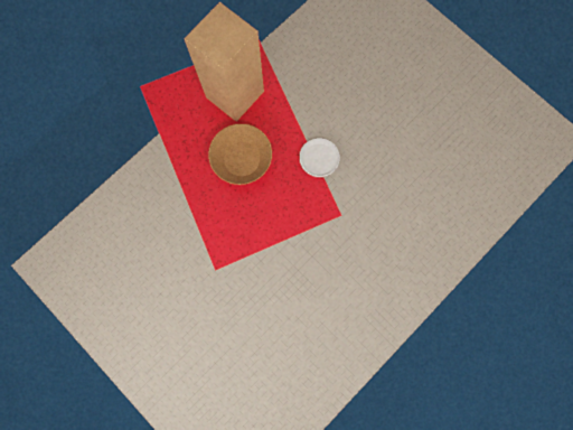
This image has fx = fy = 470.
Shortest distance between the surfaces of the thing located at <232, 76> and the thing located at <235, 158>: 2.4 centimetres
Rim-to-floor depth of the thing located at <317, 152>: 1.1 centimetres
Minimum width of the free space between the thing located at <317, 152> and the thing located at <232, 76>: 15.7 centimetres
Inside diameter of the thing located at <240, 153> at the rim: 13.4 centimetres
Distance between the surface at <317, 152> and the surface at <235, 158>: 18.3 centimetres
